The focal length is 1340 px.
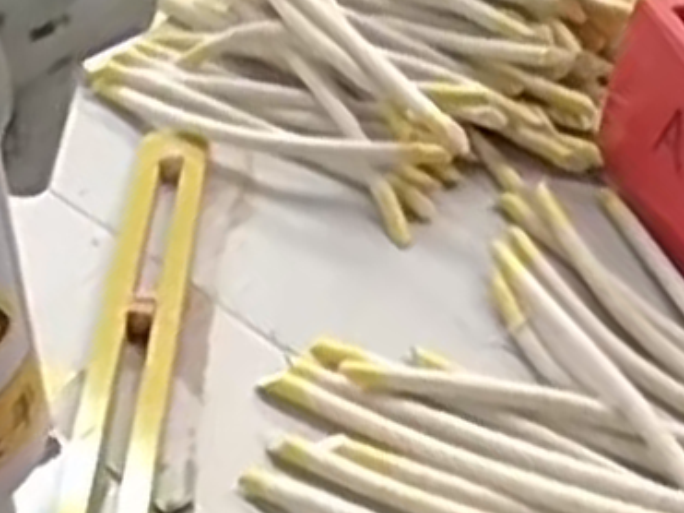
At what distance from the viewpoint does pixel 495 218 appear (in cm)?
58.2

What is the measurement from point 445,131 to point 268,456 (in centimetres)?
15.8

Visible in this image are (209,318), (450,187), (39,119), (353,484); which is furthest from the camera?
(450,187)

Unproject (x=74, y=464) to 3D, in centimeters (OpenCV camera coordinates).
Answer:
(-9.3, 7.2, 48.6)

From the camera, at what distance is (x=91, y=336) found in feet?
1.738

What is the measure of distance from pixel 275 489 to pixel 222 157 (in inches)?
7.50

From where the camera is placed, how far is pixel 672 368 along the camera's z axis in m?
0.512

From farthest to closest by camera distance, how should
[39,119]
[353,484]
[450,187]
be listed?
[450,187], [353,484], [39,119]

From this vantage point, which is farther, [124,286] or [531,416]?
[124,286]

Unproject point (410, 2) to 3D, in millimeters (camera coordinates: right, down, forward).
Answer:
(32, -120, 630)

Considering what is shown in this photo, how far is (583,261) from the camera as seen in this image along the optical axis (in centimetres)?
54.7

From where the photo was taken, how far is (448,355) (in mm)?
530

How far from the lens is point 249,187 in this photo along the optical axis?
0.598 metres

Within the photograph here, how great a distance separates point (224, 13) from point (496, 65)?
0.501 ft

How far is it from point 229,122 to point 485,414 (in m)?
0.203

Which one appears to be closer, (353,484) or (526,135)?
(353,484)

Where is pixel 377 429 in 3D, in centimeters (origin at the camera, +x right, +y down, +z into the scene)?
(1.3, 6.3, 49.4)

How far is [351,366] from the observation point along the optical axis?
50.6 centimetres

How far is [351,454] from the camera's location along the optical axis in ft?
1.592

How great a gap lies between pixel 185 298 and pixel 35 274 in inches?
2.63

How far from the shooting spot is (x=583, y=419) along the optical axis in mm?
483

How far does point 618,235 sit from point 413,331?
105mm

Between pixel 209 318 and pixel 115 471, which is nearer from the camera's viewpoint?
pixel 115 471
